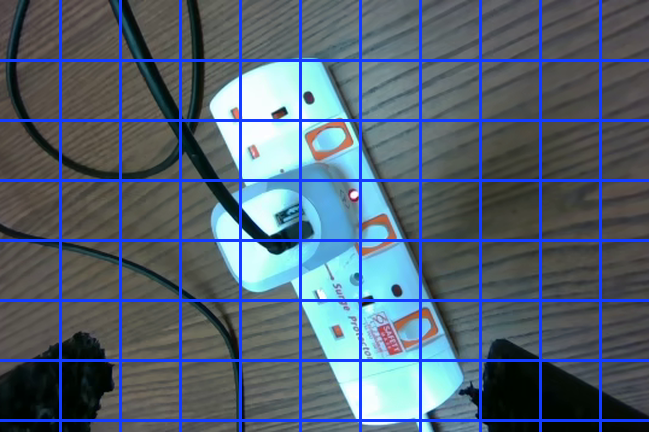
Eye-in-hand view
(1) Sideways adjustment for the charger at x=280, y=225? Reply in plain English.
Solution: The left/right displacement of the charger at x=280, y=225 relative to the tool tip is 0.8 cm to the left.
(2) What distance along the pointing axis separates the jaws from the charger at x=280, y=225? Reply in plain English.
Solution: Moving straight along its axis, the tool tip reaches the level of the charger at x=280, y=225 after 8.7 cm.
